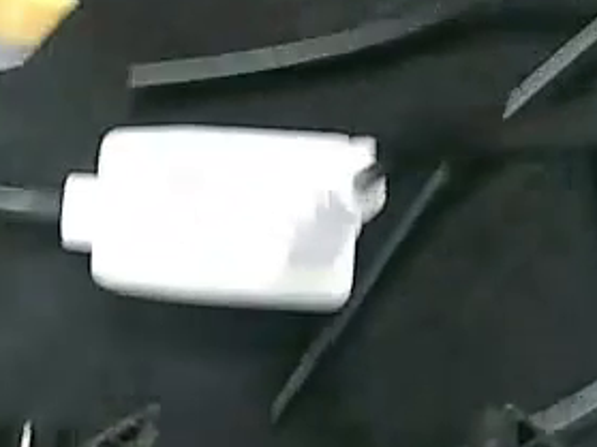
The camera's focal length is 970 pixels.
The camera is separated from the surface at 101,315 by 8 inches.
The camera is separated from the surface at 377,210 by 8 inches.
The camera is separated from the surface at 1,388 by 8 inches.
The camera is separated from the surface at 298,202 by 7 inches.
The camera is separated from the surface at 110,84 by 8 inches.
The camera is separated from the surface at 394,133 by 8 inches.
